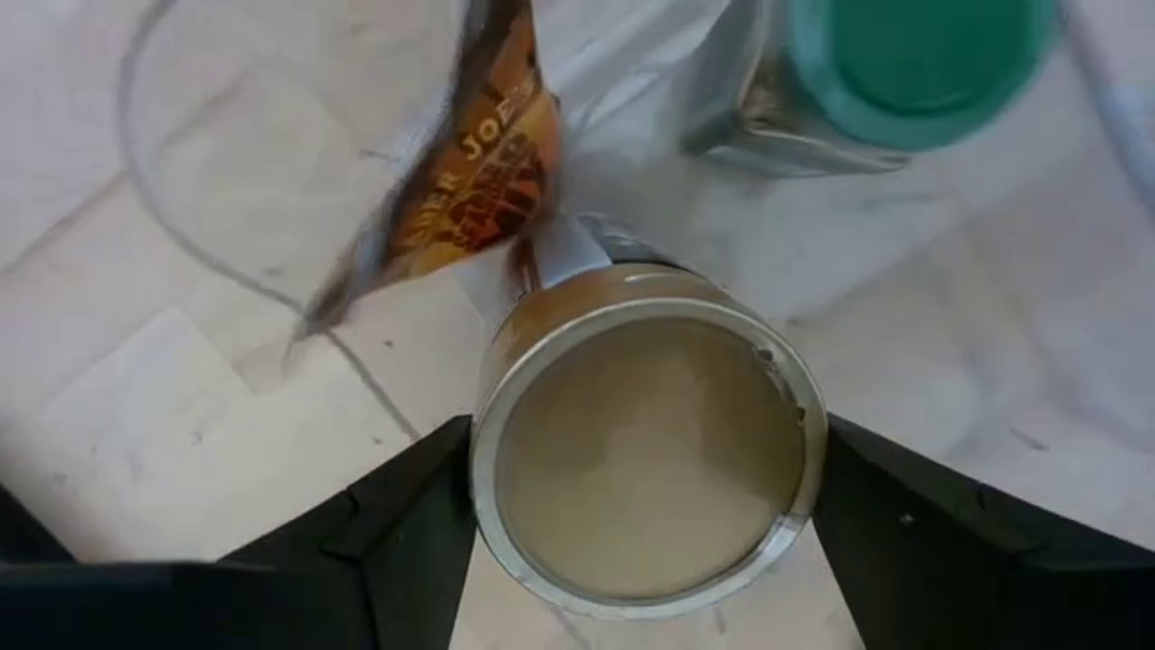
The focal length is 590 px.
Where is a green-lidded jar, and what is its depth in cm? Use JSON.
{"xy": [843, 83], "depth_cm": 9.5}
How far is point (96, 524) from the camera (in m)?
0.248
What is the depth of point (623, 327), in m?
0.089
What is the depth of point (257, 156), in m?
0.209
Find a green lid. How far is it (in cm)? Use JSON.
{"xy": [912, 65], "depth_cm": 9.4}
